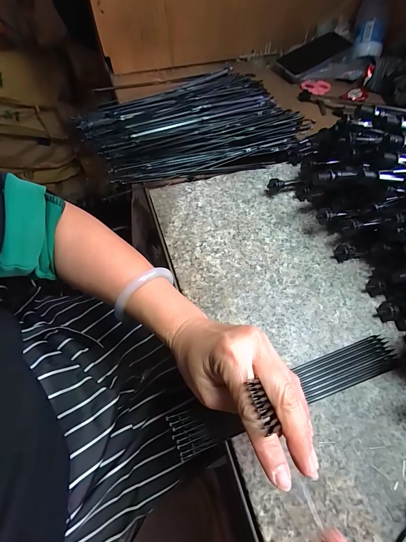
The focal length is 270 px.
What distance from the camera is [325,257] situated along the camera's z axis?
34.6 centimetres

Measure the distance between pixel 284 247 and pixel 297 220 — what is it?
0.052m

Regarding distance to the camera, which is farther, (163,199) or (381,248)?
(163,199)

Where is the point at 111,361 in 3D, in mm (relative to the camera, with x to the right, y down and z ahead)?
(-135, 134, 400)

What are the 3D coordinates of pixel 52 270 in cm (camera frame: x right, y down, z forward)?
(-15.7, 0.0, 28.3)

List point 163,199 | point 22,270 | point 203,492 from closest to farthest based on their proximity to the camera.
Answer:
point 22,270 → point 163,199 → point 203,492

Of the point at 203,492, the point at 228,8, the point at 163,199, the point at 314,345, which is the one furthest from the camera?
the point at 203,492

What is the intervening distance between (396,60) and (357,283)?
515 mm

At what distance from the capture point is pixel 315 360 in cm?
28.1

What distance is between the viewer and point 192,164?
413mm

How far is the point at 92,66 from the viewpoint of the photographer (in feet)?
2.865

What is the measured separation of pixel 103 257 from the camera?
0.857 ft

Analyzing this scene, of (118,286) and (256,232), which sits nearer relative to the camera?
(118,286)

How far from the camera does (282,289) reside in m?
0.320

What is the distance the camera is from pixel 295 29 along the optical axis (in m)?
0.782

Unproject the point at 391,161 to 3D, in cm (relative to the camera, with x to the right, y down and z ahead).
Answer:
(19.6, -11.4, 28.2)

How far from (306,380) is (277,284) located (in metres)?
0.108

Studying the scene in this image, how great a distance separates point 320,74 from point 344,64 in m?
0.054

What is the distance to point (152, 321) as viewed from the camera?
9.61 inches

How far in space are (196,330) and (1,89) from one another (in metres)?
1.108

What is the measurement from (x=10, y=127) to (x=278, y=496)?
1.315m

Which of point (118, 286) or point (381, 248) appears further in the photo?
point (381, 248)

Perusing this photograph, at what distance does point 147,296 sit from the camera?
249mm
